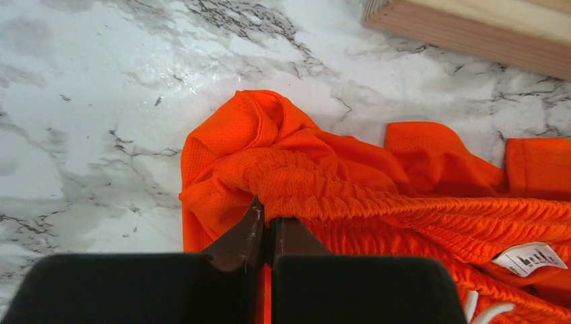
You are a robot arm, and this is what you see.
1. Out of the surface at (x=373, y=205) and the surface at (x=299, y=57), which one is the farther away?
the surface at (x=299, y=57)
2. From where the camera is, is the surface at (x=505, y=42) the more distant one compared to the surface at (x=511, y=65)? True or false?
false
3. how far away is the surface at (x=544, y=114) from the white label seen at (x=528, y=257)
11.3 cm
